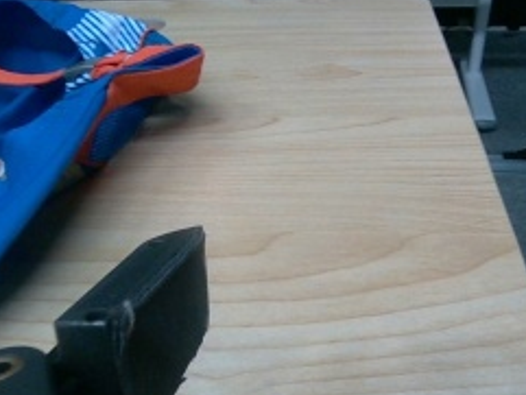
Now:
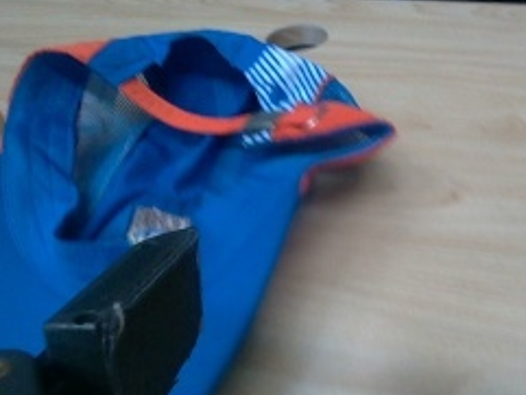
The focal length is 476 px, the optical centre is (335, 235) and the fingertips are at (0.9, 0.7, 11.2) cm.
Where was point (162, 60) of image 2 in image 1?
out of view
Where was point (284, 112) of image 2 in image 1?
[104, 58]
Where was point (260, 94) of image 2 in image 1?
[84, 50]
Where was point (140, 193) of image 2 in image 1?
out of view
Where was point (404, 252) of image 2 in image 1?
[228, 161]
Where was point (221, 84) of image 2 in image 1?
[50, 55]
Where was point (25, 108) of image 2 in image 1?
out of view
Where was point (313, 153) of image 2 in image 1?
[126, 81]
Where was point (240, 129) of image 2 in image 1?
[60, 76]
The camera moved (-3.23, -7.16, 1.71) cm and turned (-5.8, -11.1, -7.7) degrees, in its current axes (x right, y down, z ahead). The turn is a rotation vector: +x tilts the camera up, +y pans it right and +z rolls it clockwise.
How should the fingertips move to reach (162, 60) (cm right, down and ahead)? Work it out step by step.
Match in image 1: out of view, so can't triangulate
Depth ≈ 27.3 cm
Right of the camera = (x - centre x) * depth / focal length = (162 - 335) * 27.3 / 476 = -9.9 cm
Down from the camera = (y - centre y) * depth / focal length = (60 - 235) * 27.3 / 476 = -10.0 cm
From the fingertips = (right, down, depth) - fingertips = (-9.9, -10.0, 27.3) - (0.9, 0.7, 11.2) = (-10.8, -10.7, 16.1) cm
Is that point where the fingertips would close? no
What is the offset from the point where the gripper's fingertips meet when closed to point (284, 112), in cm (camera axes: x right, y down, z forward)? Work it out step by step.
Match in image 1: (104, 58)
Lens distortion: small
With the camera's turn undone = (104, 58) rotated by (5.8, 11.1, 7.7) degrees = (229, -8)
Shift in y = -8 - 112 = -120 px
Pixels from centre = -8 - 235 = -243 px
Depth = (focal length * move down - pixels from centre * move ahead) / shift = (476 * (-7.16) - (-243) * 1.71) / (-120) = (-3408.16 - (-415.53)) / (-120) = -2992.63 / (-120) = 24.9 cm
Right of the camera = (x - centre x) * depth / focal length = (284 - 335) * 24.9 / 476 = -2.7 cm
Down from the camera = (y - centre y) * depth / focal length = (112 - 235) * 24.9 / 476 = -6.4 cm
From the fingertips = (right, down, depth) - fingertips = (-2.7, -6.4, 24.9) - (0.9, 0.7, 11.2) = (-3.6, -7.1, 13.7) cm
Is that point where the fingertips would close? no
